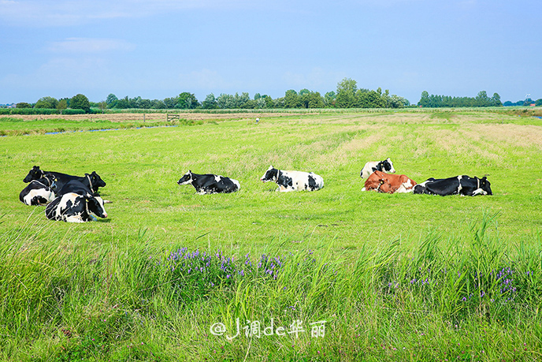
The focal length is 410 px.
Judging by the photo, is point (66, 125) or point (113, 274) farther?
point (66, 125)

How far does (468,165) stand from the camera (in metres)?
24.2

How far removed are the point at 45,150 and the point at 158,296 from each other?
101 feet

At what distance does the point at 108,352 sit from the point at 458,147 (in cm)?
3162

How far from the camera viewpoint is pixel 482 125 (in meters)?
61.1

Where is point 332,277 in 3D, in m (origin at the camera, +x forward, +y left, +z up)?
(6.23, -0.93, -1.45)

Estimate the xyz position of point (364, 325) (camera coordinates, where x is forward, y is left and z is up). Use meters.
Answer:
(5.21, -1.18, -1.82)

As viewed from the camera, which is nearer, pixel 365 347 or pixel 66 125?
pixel 365 347

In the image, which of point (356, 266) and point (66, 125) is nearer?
point (356, 266)

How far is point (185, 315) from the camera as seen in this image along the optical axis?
18.1 ft

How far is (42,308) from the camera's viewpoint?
568 centimetres

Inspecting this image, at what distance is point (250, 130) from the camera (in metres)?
53.9

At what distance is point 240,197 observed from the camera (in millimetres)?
17375

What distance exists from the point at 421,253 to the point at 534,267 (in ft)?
5.35

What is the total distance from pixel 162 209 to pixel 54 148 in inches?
934

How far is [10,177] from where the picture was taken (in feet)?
68.1

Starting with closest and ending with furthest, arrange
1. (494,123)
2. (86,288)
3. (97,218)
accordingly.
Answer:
(86,288)
(97,218)
(494,123)

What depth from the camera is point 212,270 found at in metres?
6.52

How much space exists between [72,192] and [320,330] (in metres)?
10.1

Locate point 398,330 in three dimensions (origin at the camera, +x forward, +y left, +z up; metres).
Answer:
(5.26, -1.62, -1.90)

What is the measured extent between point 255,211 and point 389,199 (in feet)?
17.7

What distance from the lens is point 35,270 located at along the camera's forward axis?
6.01 m

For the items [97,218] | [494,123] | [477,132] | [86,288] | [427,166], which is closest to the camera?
[86,288]
